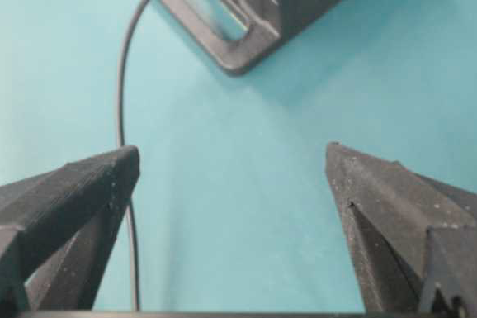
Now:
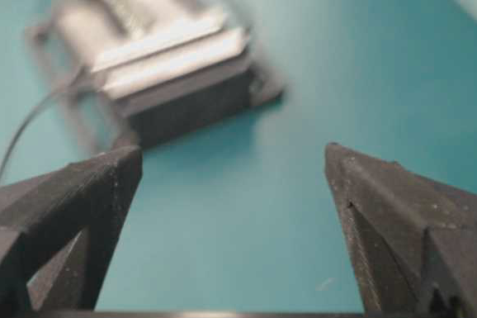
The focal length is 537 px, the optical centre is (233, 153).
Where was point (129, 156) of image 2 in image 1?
on the gripper
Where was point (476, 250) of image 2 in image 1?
on the gripper
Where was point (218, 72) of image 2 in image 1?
out of view
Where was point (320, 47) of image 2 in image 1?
out of view
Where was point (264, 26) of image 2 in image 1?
out of view
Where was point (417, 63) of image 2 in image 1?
out of view
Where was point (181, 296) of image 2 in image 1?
hidden
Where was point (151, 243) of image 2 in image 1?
[301, 184]
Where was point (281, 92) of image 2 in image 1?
out of view
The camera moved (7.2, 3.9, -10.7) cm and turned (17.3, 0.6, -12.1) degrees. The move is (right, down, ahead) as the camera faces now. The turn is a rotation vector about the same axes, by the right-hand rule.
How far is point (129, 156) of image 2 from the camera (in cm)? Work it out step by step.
Same point in image 1: it moves with the camera, so can't triangulate
Depth ≈ 14.5 cm
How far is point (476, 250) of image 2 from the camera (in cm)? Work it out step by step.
Same point in image 1: it moves with the camera, so can't triangulate
Depth ≈ 8.2 cm
